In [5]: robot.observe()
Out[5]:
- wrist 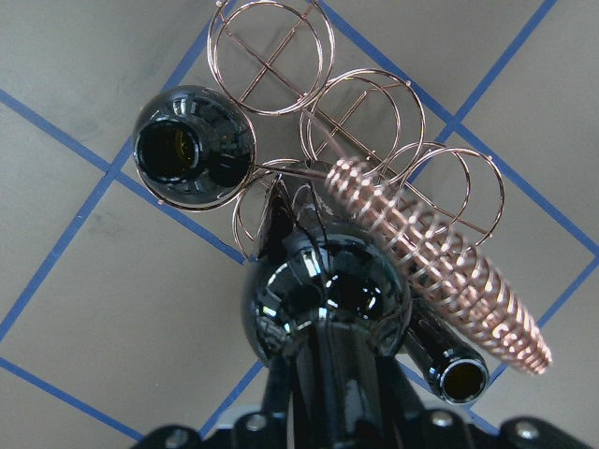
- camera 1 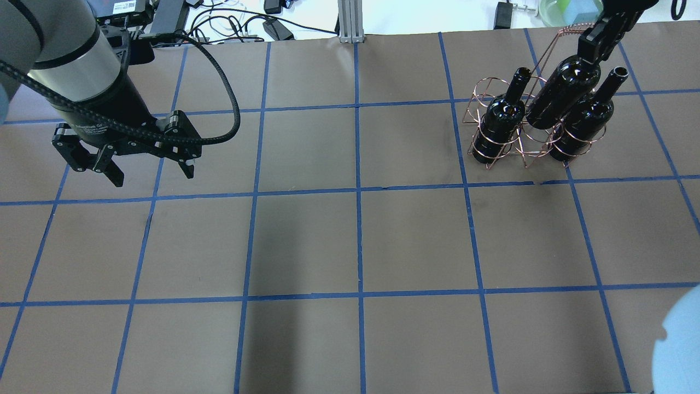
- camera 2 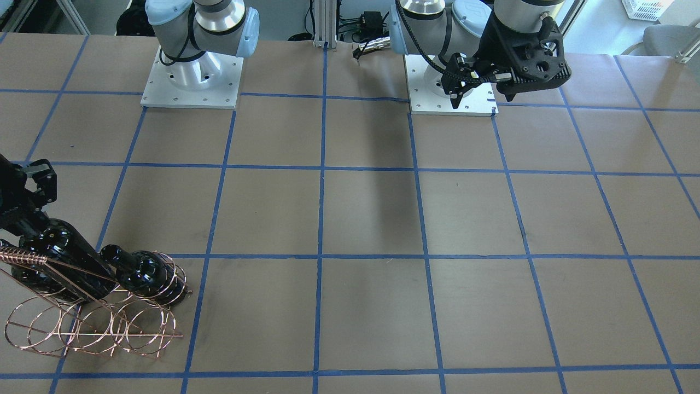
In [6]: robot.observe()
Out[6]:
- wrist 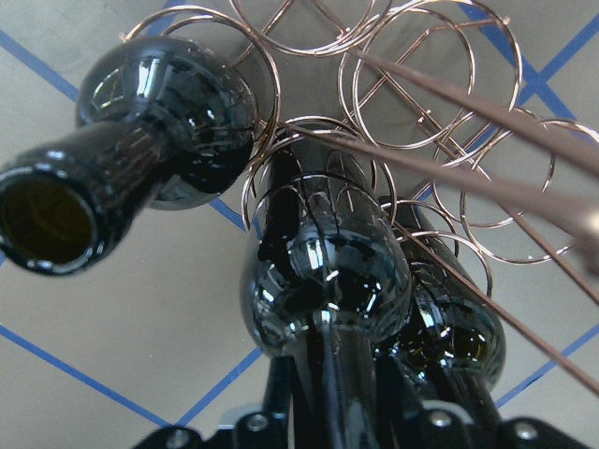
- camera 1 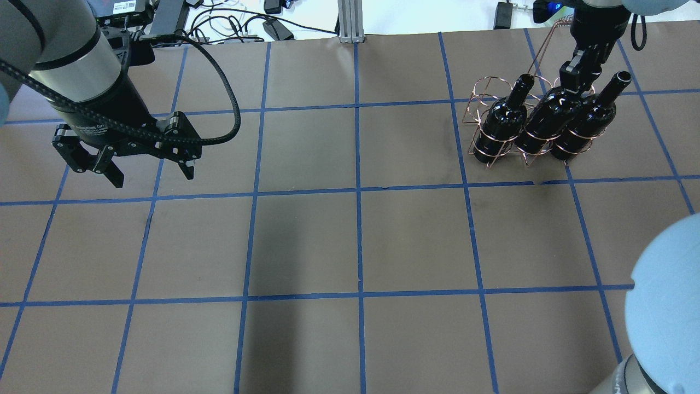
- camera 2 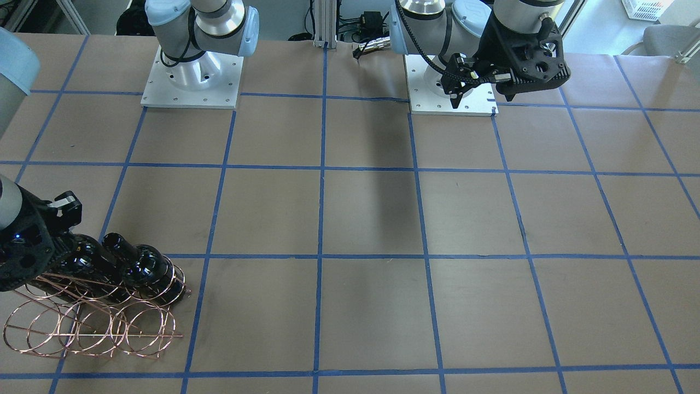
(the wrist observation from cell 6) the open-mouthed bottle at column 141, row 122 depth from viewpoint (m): 0.148
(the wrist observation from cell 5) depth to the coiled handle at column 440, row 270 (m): 0.193
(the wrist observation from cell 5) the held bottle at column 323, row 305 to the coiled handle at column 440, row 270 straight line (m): 0.063
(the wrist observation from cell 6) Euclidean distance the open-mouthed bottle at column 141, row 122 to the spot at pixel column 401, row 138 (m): 0.235
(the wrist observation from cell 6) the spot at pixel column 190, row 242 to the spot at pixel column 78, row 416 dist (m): 0.245
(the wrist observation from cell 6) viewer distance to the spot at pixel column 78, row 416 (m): 0.451
